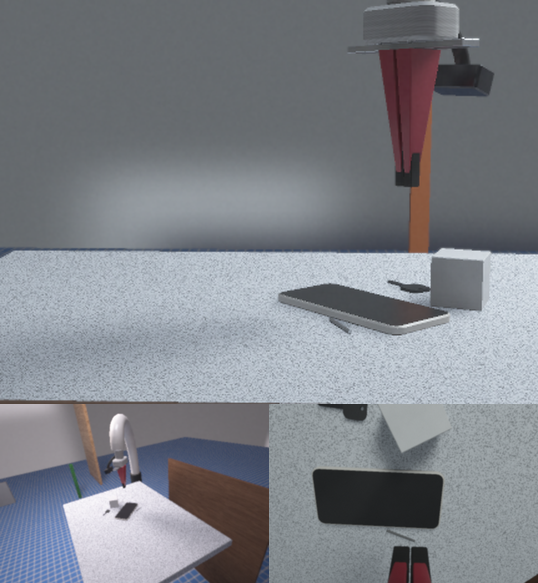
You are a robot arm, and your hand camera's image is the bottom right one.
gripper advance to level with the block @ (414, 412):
0.070m
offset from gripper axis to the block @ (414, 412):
Right by 0.002m, up by 0.082m
